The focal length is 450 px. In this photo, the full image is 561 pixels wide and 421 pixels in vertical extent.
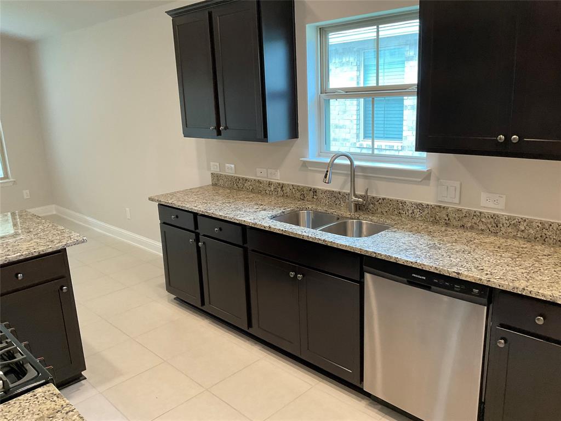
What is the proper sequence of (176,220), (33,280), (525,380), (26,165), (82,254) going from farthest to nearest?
(26,165)
(82,254)
(176,220)
(33,280)
(525,380)

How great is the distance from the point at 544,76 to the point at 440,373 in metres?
1.33

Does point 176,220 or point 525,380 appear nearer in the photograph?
point 525,380

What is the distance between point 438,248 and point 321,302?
0.70 meters

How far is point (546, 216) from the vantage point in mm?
2188

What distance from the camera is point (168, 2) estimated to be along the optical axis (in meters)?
3.88

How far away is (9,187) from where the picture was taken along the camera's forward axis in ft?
20.4

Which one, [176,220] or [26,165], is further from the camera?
[26,165]

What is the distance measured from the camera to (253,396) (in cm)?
253

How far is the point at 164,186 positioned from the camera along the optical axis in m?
4.53

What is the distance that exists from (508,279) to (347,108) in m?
1.64

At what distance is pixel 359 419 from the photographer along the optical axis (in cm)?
230

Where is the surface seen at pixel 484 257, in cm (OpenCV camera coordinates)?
(91, 21, 201)

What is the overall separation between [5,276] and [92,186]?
3639 millimetres

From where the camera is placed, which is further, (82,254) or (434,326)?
(82,254)

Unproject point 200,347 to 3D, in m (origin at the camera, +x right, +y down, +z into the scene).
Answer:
(-0.53, 0.92, 3.04)

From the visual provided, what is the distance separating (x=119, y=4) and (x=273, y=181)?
221 cm

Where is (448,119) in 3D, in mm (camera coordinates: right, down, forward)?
(767, -414, 2066)

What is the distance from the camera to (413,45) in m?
2.59

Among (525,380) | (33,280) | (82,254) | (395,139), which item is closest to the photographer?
(525,380)

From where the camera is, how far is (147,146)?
181 inches

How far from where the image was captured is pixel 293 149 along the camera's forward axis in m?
3.26

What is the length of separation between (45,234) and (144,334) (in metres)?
1.07
